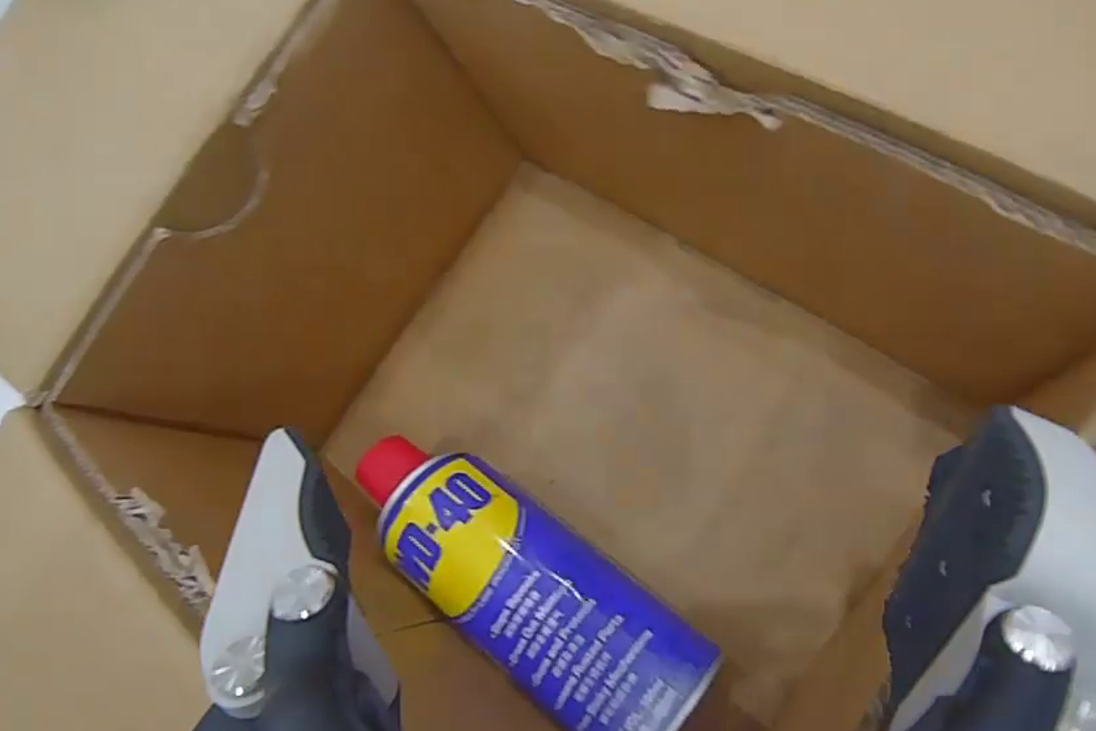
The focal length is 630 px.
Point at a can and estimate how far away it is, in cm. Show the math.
Location: (551, 606)
Endpoints: (477, 649), (571, 531)
Size in the image = √((571 - 477)² + (649 - 531)²) = 151 px
Actual size ≈ 6.3 cm
Distance from the camera = focal length × actual size / size in the image = 630 × 6.3 / 151 = 26.3 cm
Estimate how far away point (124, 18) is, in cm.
23.7
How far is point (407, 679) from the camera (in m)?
0.231
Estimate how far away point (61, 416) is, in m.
0.235
